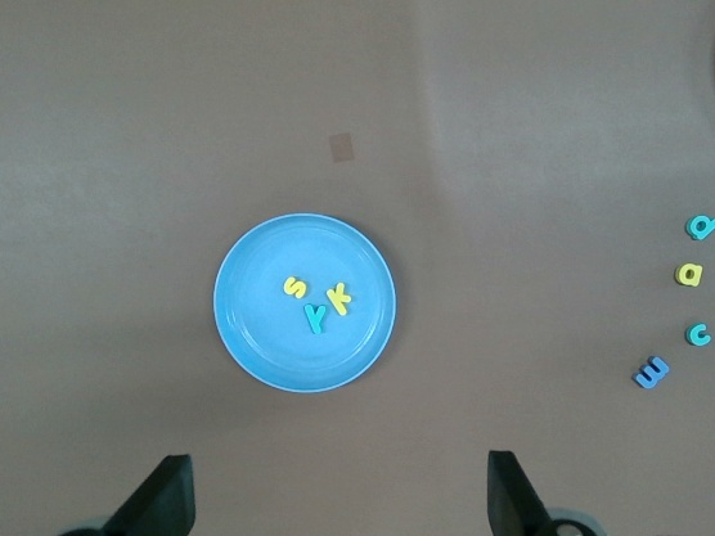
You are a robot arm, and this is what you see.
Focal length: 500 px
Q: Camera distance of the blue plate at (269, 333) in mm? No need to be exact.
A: 561 mm
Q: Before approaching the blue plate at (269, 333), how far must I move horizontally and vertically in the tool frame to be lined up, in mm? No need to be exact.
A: Left by 109 mm and down by 39 mm
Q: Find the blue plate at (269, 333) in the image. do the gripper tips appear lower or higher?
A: Lower
